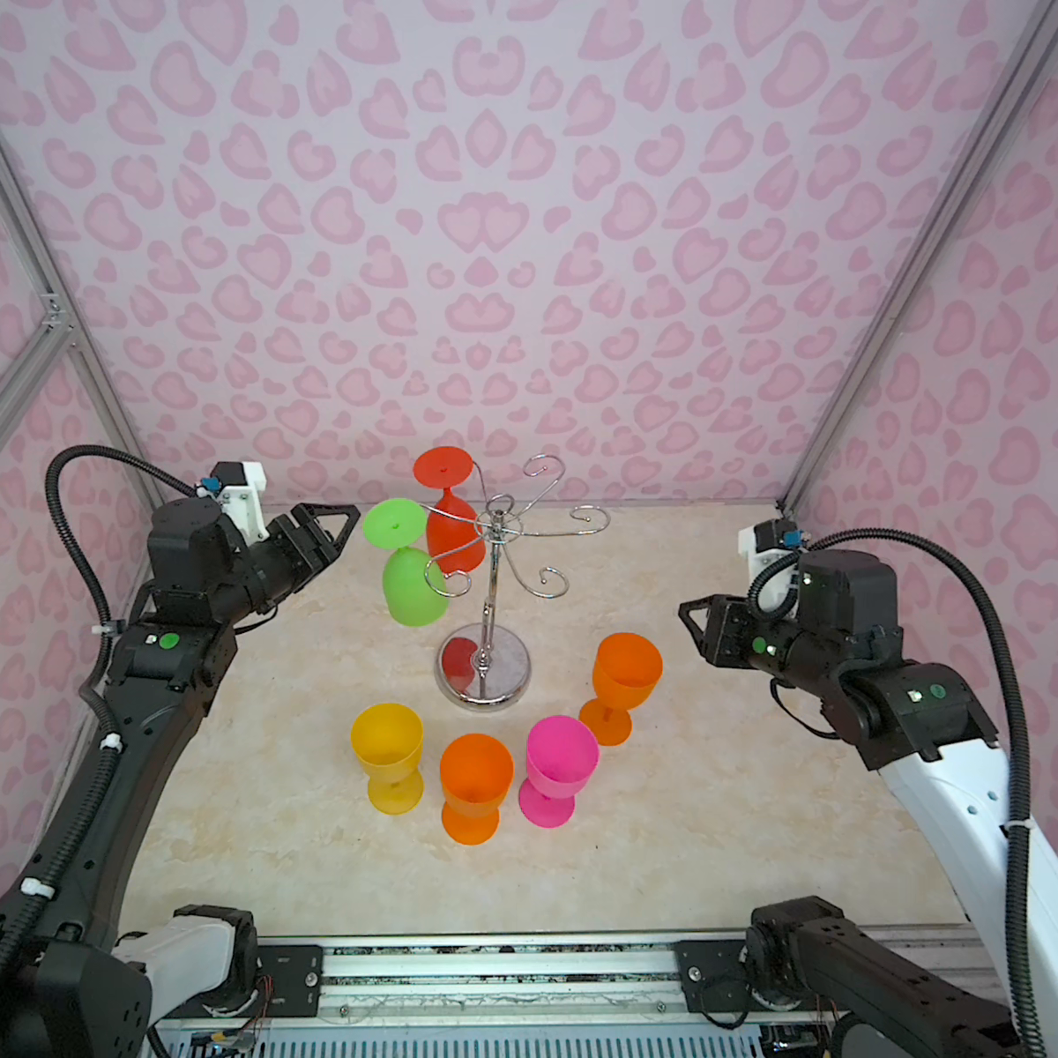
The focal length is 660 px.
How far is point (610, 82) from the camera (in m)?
0.78
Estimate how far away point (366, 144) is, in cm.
81.5
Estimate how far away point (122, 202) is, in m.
0.86
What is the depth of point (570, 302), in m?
0.97
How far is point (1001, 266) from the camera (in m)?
0.81
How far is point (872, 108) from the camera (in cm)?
78.7
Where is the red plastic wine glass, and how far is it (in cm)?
(459, 544), 74.2 cm
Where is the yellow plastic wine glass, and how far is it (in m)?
(389, 747), 0.832 m
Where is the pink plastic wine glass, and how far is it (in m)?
(561, 754), 0.805 m
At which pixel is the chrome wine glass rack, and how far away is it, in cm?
(474, 661), 100.5 cm
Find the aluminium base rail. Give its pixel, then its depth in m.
(479, 982), 0.762 m
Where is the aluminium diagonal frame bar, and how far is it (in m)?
(51, 331), 0.906 m
